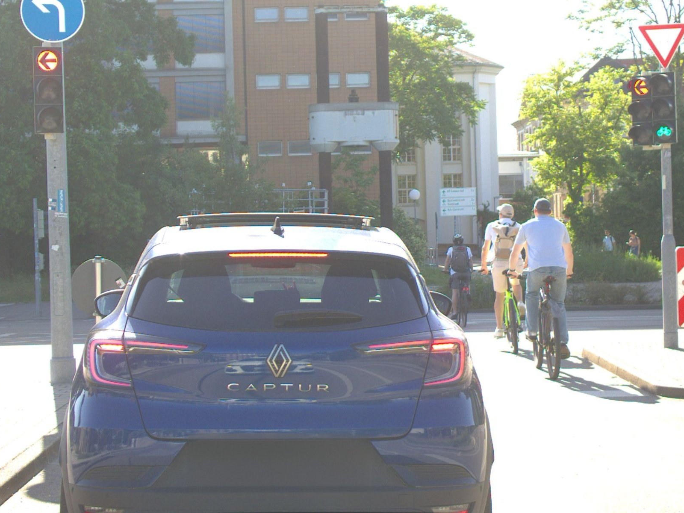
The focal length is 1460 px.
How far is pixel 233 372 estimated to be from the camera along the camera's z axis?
5627mm

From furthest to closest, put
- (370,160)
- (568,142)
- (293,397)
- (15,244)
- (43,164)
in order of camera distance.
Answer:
1. (568,142)
2. (370,160)
3. (15,244)
4. (43,164)
5. (293,397)

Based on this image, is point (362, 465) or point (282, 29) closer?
point (362, 465)

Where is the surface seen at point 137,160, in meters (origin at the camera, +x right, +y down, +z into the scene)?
(-8.85, -4.09, 63.09)

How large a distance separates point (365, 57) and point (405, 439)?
74.8 metres

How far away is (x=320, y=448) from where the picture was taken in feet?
18.4

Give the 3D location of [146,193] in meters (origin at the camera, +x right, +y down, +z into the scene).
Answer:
(-7.27, -2.32, 54.42)

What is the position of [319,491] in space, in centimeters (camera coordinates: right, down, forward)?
(-8, 89, 560)

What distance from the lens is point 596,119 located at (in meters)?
75.8

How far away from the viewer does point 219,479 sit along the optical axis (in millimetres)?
5532

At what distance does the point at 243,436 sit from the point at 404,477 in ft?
2.09

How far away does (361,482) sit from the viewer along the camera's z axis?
561 cm

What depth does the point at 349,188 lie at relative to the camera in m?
63.9

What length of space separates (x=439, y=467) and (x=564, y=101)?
244 feet

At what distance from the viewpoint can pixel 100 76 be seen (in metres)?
54.3

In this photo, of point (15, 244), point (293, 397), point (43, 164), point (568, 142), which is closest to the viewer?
point (293, 397)

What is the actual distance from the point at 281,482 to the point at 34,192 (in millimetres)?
52479

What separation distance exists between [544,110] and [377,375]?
74286mm

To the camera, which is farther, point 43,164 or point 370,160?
point 370,160

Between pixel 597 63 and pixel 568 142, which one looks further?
pixel 568 142

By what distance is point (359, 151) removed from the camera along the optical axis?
67.3 metres

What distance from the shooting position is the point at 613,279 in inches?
1589

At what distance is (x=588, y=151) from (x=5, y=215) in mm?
35627
